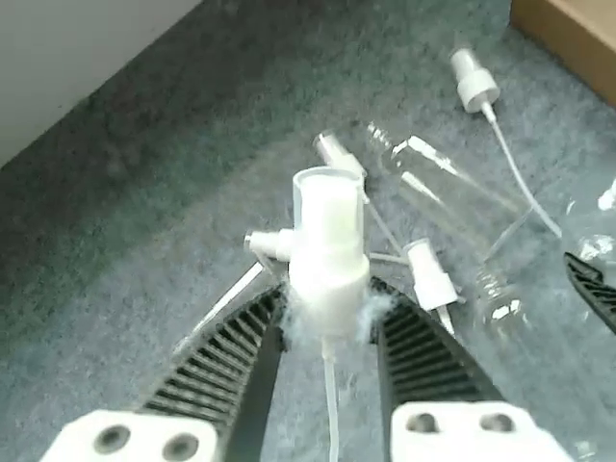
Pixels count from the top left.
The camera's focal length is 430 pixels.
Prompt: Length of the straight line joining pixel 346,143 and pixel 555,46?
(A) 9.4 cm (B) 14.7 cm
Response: (B) 14.7 cm

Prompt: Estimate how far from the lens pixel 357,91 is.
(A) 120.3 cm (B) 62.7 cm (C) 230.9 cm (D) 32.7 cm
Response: (D) 32.7 cm

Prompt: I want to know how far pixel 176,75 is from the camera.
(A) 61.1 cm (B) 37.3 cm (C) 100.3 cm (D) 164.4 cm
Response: (B) 37.3 cm

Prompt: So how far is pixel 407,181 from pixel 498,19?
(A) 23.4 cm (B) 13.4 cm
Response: (B) 13.4 cm

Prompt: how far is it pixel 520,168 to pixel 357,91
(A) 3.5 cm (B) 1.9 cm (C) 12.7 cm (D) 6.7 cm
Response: (C) 12.7 cm

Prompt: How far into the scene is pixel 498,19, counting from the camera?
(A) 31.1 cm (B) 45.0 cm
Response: (A) 31.1 cm

